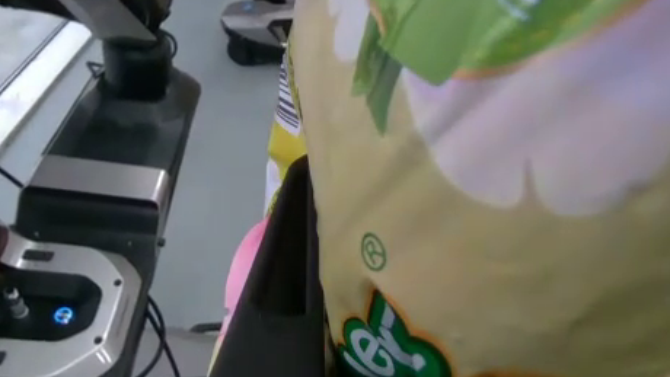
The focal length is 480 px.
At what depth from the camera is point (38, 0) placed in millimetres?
488

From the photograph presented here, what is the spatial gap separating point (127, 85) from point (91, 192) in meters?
0.16

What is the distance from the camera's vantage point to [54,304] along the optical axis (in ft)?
1.36

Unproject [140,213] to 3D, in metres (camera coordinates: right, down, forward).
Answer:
(-0.197, 0.025, 0.476)

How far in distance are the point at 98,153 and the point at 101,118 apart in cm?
6.1

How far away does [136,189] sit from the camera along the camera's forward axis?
1.599ft

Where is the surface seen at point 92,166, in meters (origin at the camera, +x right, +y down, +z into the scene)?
(-0.258, -0.024, 0.497)

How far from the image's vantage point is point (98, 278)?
0.42 metres

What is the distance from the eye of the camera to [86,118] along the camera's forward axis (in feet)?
1.79

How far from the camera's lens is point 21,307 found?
1.298 feet

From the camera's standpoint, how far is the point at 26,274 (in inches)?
15.92

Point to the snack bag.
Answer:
(542, 166)

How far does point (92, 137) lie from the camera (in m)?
0.53
